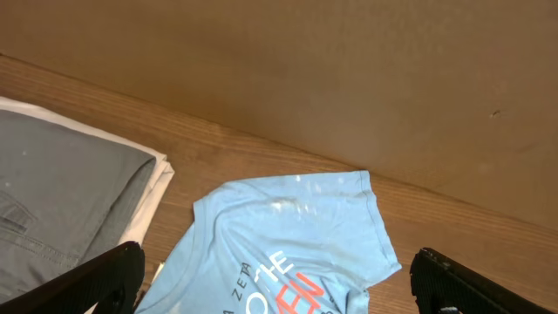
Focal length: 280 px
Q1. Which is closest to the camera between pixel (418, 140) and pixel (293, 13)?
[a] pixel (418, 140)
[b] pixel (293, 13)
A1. [b] pixel (293, 13)

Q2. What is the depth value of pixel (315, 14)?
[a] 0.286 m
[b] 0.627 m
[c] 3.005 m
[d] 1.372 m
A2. [a] 0.286 m

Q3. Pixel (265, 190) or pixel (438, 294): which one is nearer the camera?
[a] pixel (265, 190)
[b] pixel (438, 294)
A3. [b] pixel (438, 294)

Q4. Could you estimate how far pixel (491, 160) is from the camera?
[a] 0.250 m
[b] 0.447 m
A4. [b] 0.447 m

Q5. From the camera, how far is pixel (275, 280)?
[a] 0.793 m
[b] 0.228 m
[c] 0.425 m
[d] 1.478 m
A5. [c] 0.425 m

